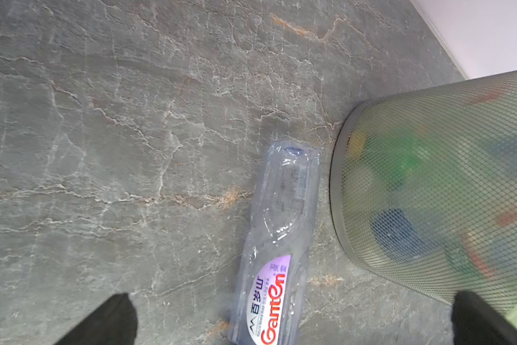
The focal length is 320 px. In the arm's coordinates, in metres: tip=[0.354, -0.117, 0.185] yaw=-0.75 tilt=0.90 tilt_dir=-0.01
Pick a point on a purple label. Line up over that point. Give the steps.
Purple label: pixel (277, 271)
Going straight down, the gripper lands at: (111, 231)
Gap right in the picture ≈ 0.103 m
Gap up in the picture ≈ -0.035 m
Picture right, in the arm's axes = (cos(yaw), sin(yaw)) = (cos(-0.75), sin(-0.75)) = (0.732, -0.682)
Picture up, in the arm's axes = (-sin(yaw), cos(yaw)) = (0.682, 0.732)
Move = gap right × picture right + gap up × picture up = 0.103 × (0.732, -0.682) + (-0.035) × (0.682, 0.732) = (0.052, -0.096) m
New position = tip + move = (0.354, -0.117) + (0.052, -0.096) = (0.406, -0.213) m
Distance to move = √(0.052² + (-0.096)²) = 0.109 m
Lined up already (within 0.02 m)? 0.109 ≥ 0.02, so no
